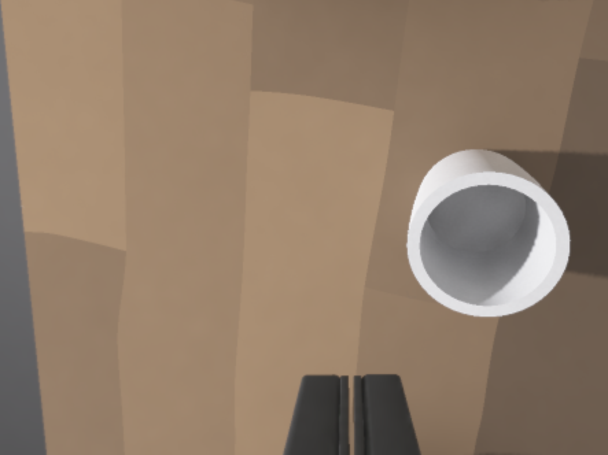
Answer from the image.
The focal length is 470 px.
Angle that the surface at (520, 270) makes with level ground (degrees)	88 degrees
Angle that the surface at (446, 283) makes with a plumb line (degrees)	1 degree
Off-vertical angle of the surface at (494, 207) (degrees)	90 degrees
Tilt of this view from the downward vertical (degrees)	26 degrees
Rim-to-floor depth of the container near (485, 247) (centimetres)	3 centimeters
